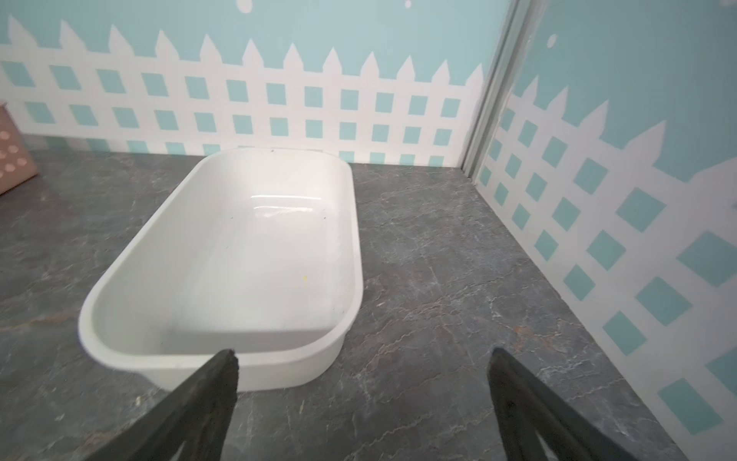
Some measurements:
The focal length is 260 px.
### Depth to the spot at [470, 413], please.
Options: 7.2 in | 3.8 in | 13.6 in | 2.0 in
7.2 in

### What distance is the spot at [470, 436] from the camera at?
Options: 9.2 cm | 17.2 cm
17.2 cm

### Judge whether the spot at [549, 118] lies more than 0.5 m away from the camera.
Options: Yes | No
No

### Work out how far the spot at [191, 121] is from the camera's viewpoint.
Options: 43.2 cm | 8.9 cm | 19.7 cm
43.2 cm

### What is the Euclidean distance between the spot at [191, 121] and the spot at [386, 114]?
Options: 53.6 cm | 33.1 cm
33.1 cm

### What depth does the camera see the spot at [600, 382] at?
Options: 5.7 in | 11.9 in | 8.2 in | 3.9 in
8.2 in

